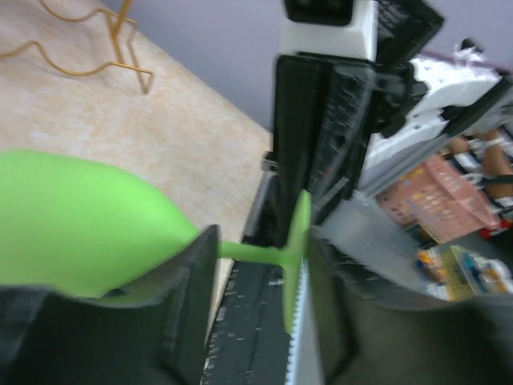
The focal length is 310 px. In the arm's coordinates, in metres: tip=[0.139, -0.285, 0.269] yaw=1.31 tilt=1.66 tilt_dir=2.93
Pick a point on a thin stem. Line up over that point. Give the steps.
Thin stem: pixel (248, 251)
Going straight down, the gripper lands at: (236, 259)
Gap right in the picture ≈ 0.005 m
Gap up in the picture ≈ 0.004 m
Picture right, in the arm's axes = (cos(yaw), sin(yaw)) = (cos(1.31), sin(1.31)) = (0.258, 0.966)
Picture up, in the arm's axes = (-sin(yaw), cos(yaw)) = (-0.966, 0.258)
Move = gap right · picture right + gap up · picture up = 0.005 · (0.258, 0.966) + 0.004 · (-0.966, 0.258) = (-0.003, 0.006) m
Target = tip + move = (0.139, -0.285) + (-0.003, 0.006) = (0.136, -0.279) m
Length of the move = √((-0.003)² + 0.006²) = 0.007 m
Lined up before the move (within 0.02 m)? 0.007 < 0.02, so yes
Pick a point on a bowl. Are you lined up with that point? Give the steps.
Bowl: pixel (72, 216)
Going straight down, the gripper lands at: (236, 259)
Gap right in the picture ≈ -0.080 m
Gap up in the picture ≈ 0.002 m
Picture right, in the arm's axes = (cos(yaw), sin(yaw)) = (cos(1.31), sin(1.31)) = (0.258, 0.966)
Picture up, in the arm's axes = (-sin(yaw), cos(yaw)) = (-0.966, 0.258)
Move = gap right · picture right + gap up · picture up = -0.080 · (0.258, 0.966) + 0.002 · (-0.966, 0.258) = (-0.023, -0.077) m
Target = tip + move = (0.139, -0.285) + (-0.023, -0.077) = (0.116, -0.362) m
Length of the move = √((-0.023)² + (-0.077)²) = 0.080 m
Lined up (within 0.02 m)? 0.080 ≥ 0.02, so no
